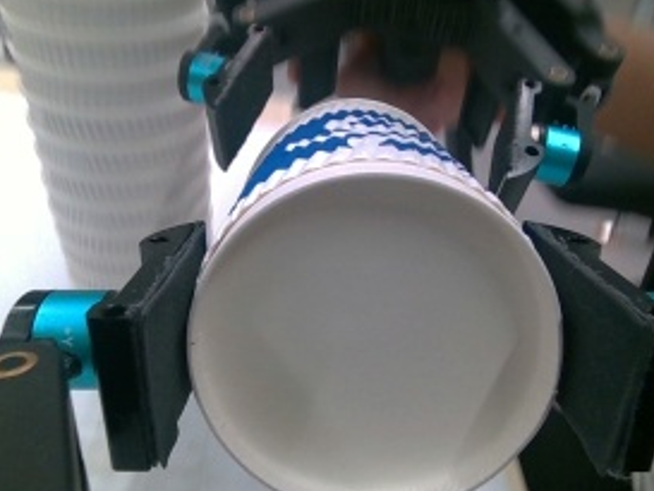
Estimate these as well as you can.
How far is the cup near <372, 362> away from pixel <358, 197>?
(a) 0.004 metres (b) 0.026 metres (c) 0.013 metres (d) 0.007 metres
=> (b) 0.026 metres
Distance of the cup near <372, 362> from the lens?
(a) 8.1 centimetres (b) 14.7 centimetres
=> (a) 8.1 centimetres
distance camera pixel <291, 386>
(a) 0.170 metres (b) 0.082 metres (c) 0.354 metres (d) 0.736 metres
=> (b) 0.082 metres
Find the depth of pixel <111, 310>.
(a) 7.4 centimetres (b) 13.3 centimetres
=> (a) 7.4 centimetres
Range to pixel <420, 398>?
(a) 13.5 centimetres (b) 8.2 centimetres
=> (b) 8.2 centimetres
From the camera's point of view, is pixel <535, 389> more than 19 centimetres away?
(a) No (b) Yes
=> (a) No
